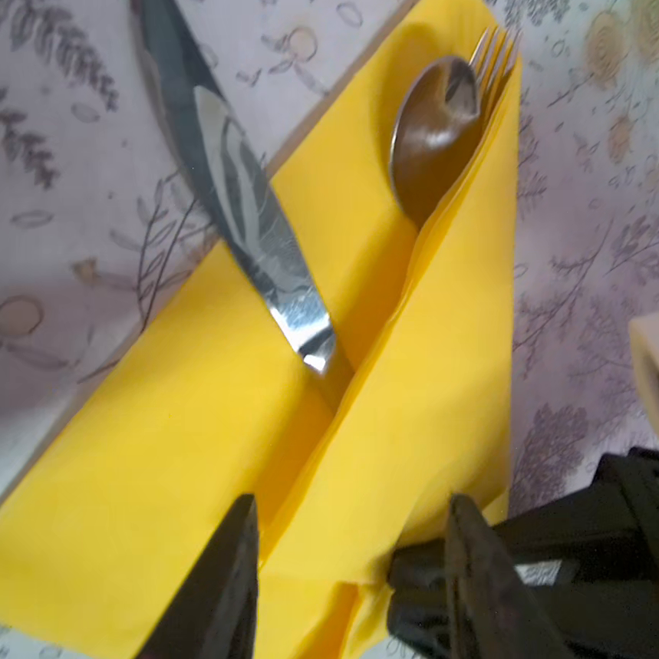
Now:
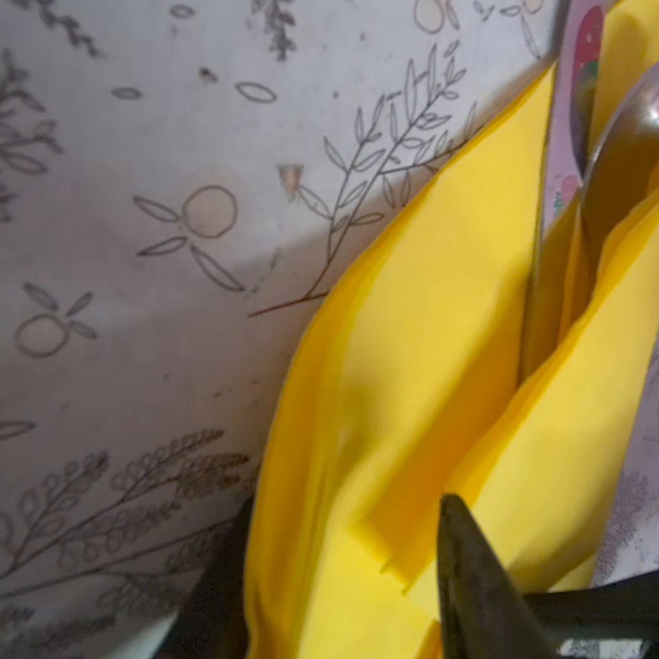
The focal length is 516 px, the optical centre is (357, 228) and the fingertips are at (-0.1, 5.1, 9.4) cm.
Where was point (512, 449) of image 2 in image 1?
[340, 444]
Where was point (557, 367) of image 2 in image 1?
[371, 366]
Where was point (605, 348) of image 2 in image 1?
[438, 330]
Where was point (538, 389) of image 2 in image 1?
[357, 389]
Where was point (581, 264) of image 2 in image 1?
[397, 263]
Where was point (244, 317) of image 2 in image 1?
[74, 384]
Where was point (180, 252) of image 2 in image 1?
out of view
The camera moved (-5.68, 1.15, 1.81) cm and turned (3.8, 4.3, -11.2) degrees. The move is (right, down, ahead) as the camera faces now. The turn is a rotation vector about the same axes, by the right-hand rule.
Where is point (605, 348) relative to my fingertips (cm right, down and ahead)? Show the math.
Same point in image 1: (438, 330)
Lens distortion: small
Corrected for the turn = (438, 330) rotated by (-3.8, -4.3, 11.2) degrees = (375, 375)
Parallax in x = 375 - 605 = -230 px
Pixels from centre = 375 - 357 = 18 px
Depth = (focal length * move right - pixels from centre * move ahead) / parallax = (516 * (-5.68) - 18 * 1.81) / (-230) = (-2930.88 - 32.58) / (-230) = -2963.46 / (-230) = 12.9 cm
Right of the camera ≈ 6.2 cm
Down from the camera ≈ 2.8 cm
From the fingertips = (right, down, depth) - fingertips = (6.2, 2.8, 12.9) - (-0.1, 5.1, 9.4) = (6.3, -2.3, 3.5) cm
Is that point where the fingertips would close? no
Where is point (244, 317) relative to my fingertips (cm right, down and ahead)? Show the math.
Same point in image 1: (74, 384)
Lens distortion: small
Corrected for the turn = (74, 384) rotated by (-3.8, -4.3, 11.2) degrees = (-15, 364)
Parallax in x = -15 - 244 = -259 px
Pixels from centre = -15 - 357 = -372 px
Depth = (focal length * move right - pixels from centre * move ahead) / parallax = (516 * (-5.68) - (-372) * 1.81) / (-259) = (-2930.88 - (-673.32)) / (-259) = -2257.56 / (-259) = 8.7 cm
Right of the camera = (x - centre x) * depth / focal length = (244 - 357) * 8.7 / 516 = -1.9 cm
Down from the camera = (y - centre y) * depth / focal length = (317 - 228) * 8.7 / 516 = 1.5 cm
From the fingertips = (right, down, depth) - fingertips = (-1.9, 1.5, 8.7) - (-0.1, 5.1, 9.4) = (-1.8, -3.6, -0.7) cm
Is that point where the fingertips would close? no
